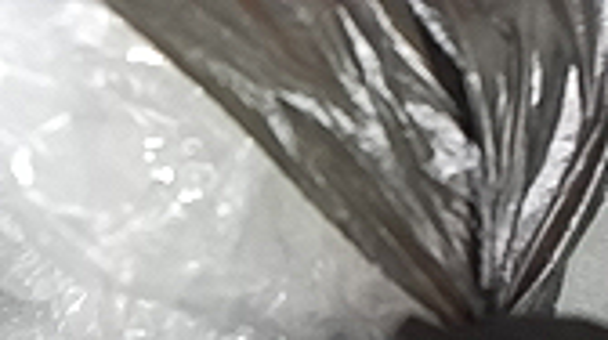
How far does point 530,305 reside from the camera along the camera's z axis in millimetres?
129

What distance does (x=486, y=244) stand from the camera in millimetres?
128

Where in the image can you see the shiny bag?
(399,135)

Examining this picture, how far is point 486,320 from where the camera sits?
103 millimetres

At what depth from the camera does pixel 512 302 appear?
0.417 ft

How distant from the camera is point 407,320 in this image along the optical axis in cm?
12.0
